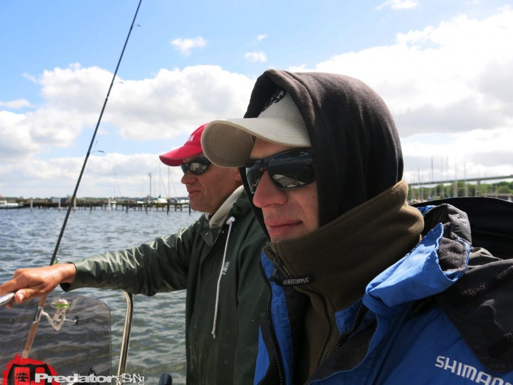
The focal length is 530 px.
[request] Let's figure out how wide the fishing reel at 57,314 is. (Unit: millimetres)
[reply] 107 millimetres or so.
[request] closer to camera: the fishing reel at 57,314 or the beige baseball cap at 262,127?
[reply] the beige baseball cap
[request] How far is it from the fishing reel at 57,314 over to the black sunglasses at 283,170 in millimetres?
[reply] ~820 millimetres
